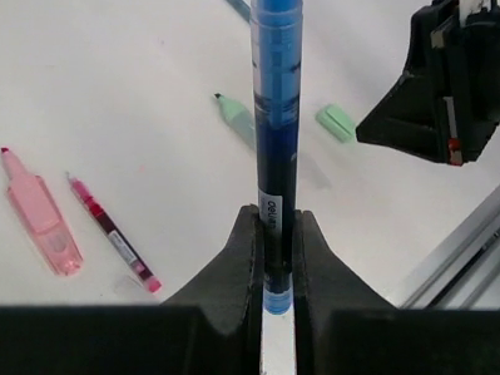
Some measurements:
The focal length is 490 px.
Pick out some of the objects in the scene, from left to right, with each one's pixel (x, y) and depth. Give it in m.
pink highlighter: [36, 208], 0.374 m
red pen: [119, 241], 0.385 m
green highlighter: [234, 114], 0.469 m

